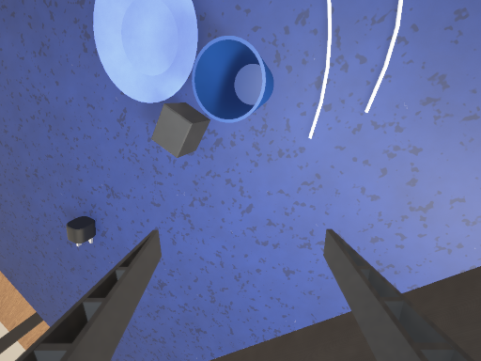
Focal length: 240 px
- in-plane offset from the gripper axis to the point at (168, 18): 9.1 centimeters left, 16.6 centimeters up.
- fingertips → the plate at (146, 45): 31.9 centimeters.
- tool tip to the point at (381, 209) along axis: 15.7 centimeters.
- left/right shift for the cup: 1.3 centimeters left.
